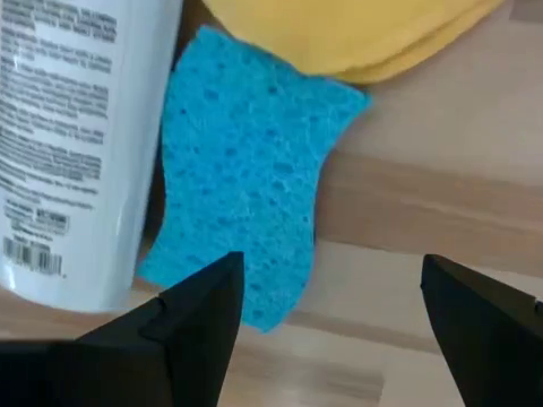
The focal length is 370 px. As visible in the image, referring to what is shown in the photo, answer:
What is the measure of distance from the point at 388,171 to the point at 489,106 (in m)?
0.042

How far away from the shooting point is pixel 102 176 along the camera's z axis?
137mm

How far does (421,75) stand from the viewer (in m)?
0.130

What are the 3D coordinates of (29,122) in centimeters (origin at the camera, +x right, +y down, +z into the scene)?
(-8.5, -2.8, 13.6)

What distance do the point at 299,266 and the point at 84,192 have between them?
0.274 feet

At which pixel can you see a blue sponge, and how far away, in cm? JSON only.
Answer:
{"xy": [240, 181], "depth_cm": 13.8}

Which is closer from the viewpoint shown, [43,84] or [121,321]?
[121,321]

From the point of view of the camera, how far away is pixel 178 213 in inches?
5.82

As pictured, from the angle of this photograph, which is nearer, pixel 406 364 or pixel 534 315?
pixel 534 315

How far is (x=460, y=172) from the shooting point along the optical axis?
0.135 metres

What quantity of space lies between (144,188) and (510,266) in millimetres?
147

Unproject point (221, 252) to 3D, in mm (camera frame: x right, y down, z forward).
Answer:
(-20, 20, 148)

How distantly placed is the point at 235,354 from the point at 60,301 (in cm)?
8.2

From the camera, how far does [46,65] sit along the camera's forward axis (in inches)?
5.05

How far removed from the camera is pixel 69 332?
0.206m

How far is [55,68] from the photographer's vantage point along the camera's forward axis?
128 mm

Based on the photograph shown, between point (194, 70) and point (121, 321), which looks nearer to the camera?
point (121, 321)

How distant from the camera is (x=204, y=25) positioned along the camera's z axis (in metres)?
0.135
